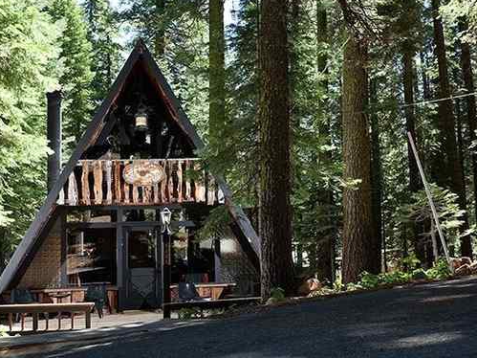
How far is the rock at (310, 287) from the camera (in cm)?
834.4
